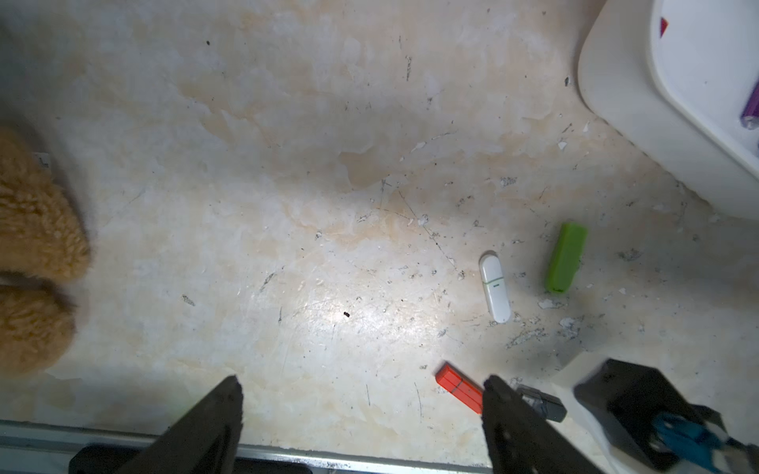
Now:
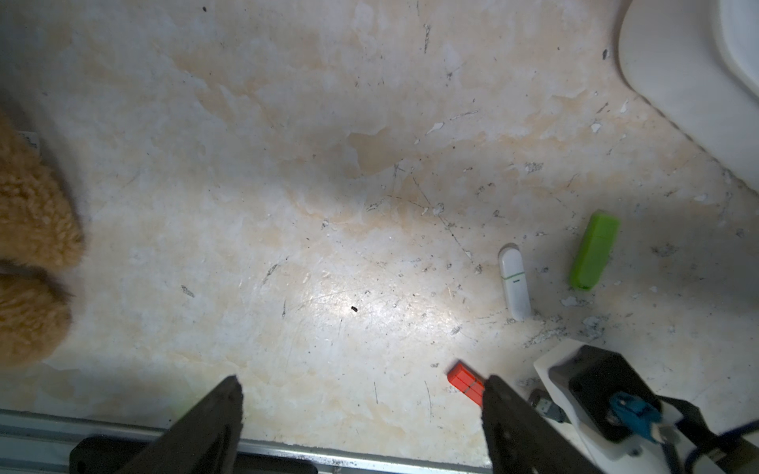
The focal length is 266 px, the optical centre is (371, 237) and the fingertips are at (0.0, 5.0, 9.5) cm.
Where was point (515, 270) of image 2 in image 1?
[495, 275]
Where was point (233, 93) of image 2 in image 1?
[233, 117]
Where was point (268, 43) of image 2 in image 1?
[265, 72]
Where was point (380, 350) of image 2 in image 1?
[371, 353]
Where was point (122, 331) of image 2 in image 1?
[124, 340]
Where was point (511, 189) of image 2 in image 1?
[489, 201]
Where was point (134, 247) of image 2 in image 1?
[138, 259]
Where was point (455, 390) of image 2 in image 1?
[443, 390]
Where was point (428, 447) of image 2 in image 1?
[419, 448]
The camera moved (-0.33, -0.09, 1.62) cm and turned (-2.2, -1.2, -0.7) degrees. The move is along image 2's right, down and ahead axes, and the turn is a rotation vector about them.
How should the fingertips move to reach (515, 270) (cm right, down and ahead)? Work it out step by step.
Same point in image 1: (495, 275)
Lens distortion: small
Without the rotation = (495, 275) rotated by (2.2, 1.2, 0.7) degrees = (501, 267)
Disparity in x = 501 - 515 = -14 px
Pixels from centre = 501 - 371 = 130 px
Depth = (focal length · move right - pixels from centre · move ahead) / disparity = (266 · (-0.33) - 130 · 1.62) / (-14) = (-87.78 - 210.6) / (-14) = -298.38 / (-14) = 21.3 cm
Right of the camera ≈ 11.5 cm
Down from the camera ≈ 2.5 cm
From the fingertips = (right, down, depth) - fingertips = (11.5, 2.5, 21.3) - (0.0, 5.0, 9.5) = (11.5, -2.5, 11.8) cm
Would the fingertips close on that exact spot? no
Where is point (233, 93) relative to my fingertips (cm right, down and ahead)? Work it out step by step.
Same point in image 1: (233, 117)
Lens distortion: small
Without the rotation = (233, 117) rotated by (2.2, 1.2, 0.7) degrees = (239, 104)
Disparity in y = 104 - 93 = 11 px
Pixels from centre = 104 - 237 = -133 px
Depth = (focal length · move down - pixels from centre · move ahead) / disparity = (266 · (-0.09) - (-133) · 1.62) / 11 = (-23.94 - (-215.46)) / 11 = 191.52 / 11 = 17.4 cm
Right of the camera ≈ -9.0 cm
Down from the camera ≈ -8.8 cm
From the fingertips = (right, down, depth) - fingertips = (-9.0, -8.8, 17.4) - (0.0, 5.0, 9.5) = (-9.0, -13.8, 7.9) cm
Would the fingertips close on that exact spot? no
